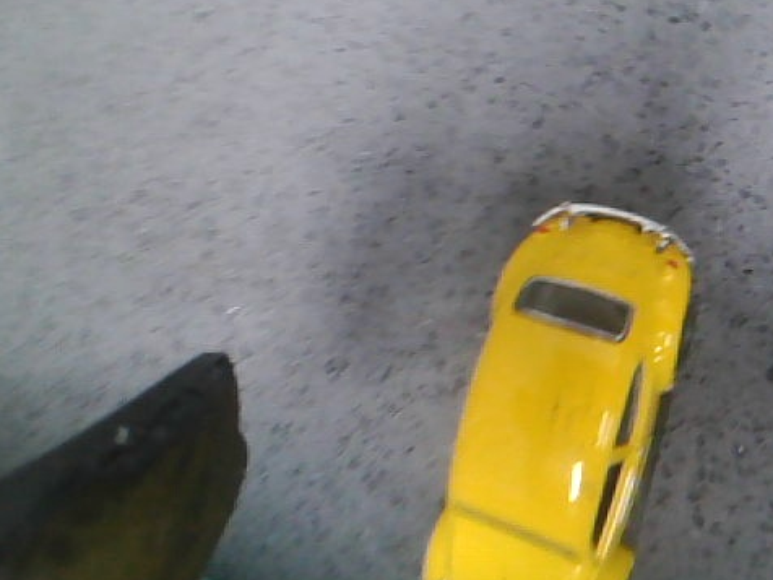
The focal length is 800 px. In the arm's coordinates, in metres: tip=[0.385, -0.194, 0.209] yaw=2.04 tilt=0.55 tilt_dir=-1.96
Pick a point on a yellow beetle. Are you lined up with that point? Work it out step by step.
Yellow beetle: pixel (530, 559)
Where the gripper would land: (588, 396)
Gap right in the image ~ -0.013 m
Gap up in the image ~ -0.035 m
Image right, in the arm's axes = (cos(yaw), sin(yaw)) = (cos(2.04), sin(2.04)) = (-0.452, 0.892)
Image up, in the arm's axes = (-sin(yaw), cos(yaw)) = (-0.892, -0.452)
Move = gap right * image right + gap up * image up = -0.013 * (-0.452, 0.892) + (-0.035) * (-0.892, -0.452) = (0.037, 0.004) m
New position = tip + move = (0.385, -0.194) + (0.037, 0.004) = (0.422, -0.190) m
Length of the move = sqrt(0.037**2 + 0.004**2) = 0.037 m
Lined up (within 0.02 m)? 0.037 >= 0.02, so no
